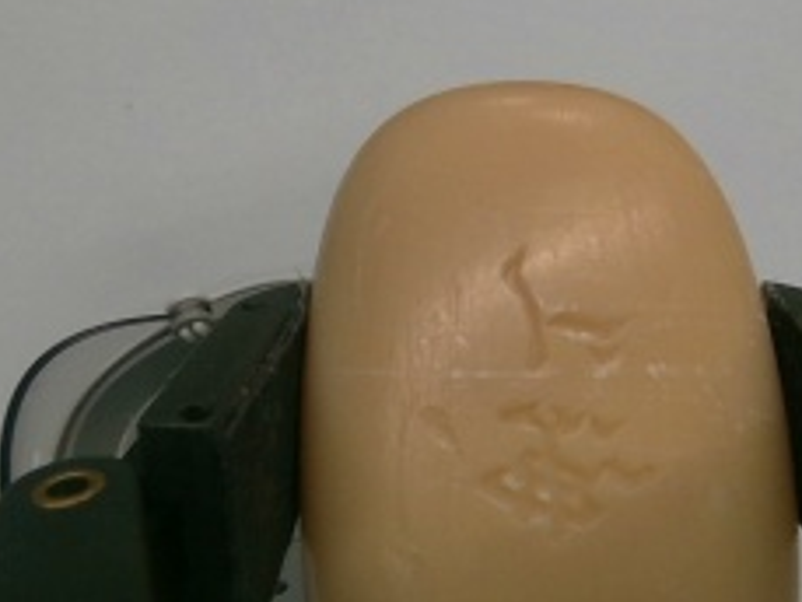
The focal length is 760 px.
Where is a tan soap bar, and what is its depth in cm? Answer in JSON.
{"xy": [551, 505], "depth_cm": 7.2}
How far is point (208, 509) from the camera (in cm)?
6.6
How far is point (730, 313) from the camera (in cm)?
8.0
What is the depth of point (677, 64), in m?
0.304
